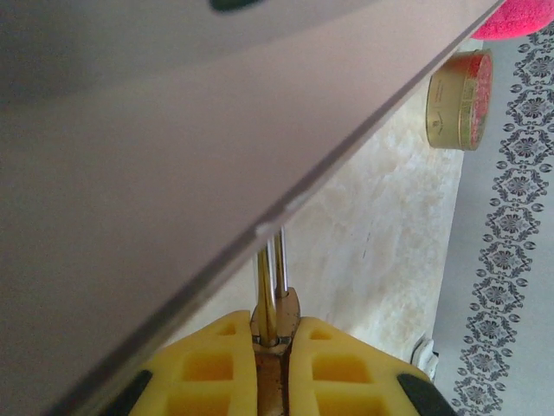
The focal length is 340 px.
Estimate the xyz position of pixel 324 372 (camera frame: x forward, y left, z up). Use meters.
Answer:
(0.071, -0.011, -0.034)

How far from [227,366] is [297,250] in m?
0.12

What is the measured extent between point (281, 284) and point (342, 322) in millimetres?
187

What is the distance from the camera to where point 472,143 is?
1.108ft

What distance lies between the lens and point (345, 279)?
0.826 ft

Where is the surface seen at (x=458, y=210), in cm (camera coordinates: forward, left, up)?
(57.9, -32.0, 0.1)

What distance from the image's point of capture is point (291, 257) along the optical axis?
190mm

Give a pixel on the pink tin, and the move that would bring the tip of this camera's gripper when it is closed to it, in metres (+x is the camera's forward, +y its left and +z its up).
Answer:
(457, 101), offset (0.220, -0.172, 0.135)

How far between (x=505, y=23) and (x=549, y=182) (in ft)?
1.16

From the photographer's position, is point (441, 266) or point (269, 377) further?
point (441, 266)

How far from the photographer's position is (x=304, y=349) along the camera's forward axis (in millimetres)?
72

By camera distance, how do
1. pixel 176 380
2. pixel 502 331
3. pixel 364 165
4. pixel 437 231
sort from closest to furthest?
pixel 176 380 → pixel 364 165 → pixel 437 231 → pixel 502 331

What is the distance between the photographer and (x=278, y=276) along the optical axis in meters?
0.09

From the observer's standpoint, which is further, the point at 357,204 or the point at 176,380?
the point at 357,204

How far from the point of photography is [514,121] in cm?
52.6

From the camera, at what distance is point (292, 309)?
0.09 m

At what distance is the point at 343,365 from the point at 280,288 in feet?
0.09

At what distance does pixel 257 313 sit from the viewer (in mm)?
87

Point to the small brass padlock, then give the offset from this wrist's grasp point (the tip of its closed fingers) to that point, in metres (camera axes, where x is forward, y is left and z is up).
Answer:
(294, 308), offset (-0.004, -0.005, 0.009)
